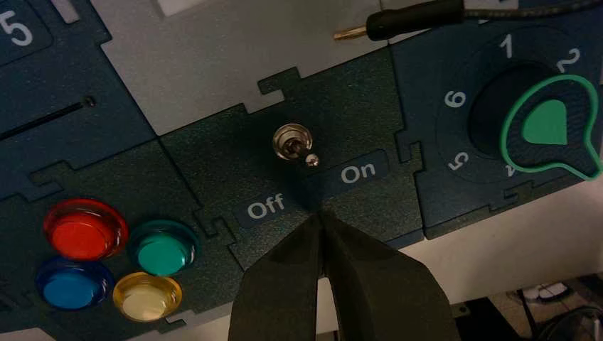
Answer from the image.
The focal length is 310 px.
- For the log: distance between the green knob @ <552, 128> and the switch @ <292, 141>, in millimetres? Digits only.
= 106
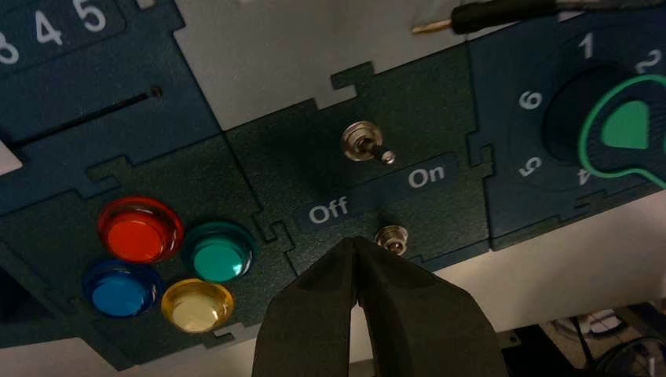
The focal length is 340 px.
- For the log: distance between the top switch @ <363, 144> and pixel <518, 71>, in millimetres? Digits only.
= 70
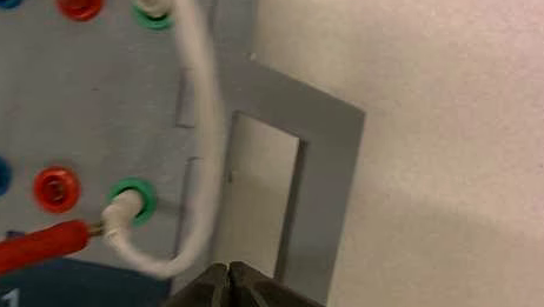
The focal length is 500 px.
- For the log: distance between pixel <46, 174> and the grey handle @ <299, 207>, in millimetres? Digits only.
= 75
